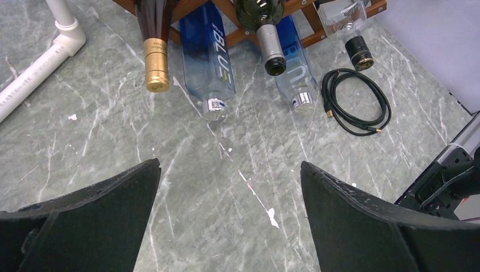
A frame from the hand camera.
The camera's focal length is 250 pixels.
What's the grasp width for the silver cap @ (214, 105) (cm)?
3.2 cm
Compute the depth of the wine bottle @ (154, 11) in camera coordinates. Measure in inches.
12.5 in
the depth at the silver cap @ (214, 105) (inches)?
14.1 in
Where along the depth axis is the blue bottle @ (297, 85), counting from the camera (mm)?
398 mm
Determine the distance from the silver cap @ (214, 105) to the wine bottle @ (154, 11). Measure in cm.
14.6 cm
